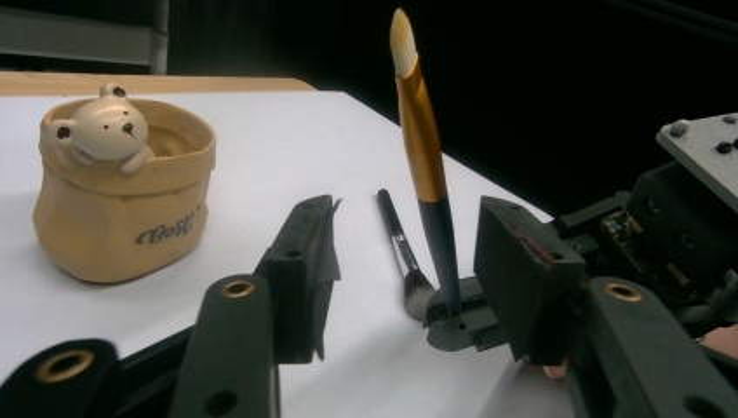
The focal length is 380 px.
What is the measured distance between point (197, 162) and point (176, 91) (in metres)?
0.324

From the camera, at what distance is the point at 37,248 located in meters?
0.206

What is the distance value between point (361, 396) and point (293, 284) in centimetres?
15.7

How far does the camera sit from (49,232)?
0.186 meters

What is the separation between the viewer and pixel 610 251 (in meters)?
0.176

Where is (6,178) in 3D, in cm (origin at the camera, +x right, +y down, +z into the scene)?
(-23.1, -2.0, 23.8)

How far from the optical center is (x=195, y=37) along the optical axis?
1913 millimetres

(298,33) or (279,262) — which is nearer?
(279,262)

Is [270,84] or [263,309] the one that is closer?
[263,309]

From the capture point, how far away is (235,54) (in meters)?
2.164

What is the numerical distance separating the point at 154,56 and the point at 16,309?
170.7 centimetres

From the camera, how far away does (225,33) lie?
206.3cm

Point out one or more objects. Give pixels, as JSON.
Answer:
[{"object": "gold ferrule", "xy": [422, 141]}]

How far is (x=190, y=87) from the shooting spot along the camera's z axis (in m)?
0.483

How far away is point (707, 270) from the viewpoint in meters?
0.143

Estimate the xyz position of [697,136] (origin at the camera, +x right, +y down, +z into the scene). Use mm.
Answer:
(121, -27, 138)

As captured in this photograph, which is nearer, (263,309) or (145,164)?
(263,309)

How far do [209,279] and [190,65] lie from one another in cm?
208.4
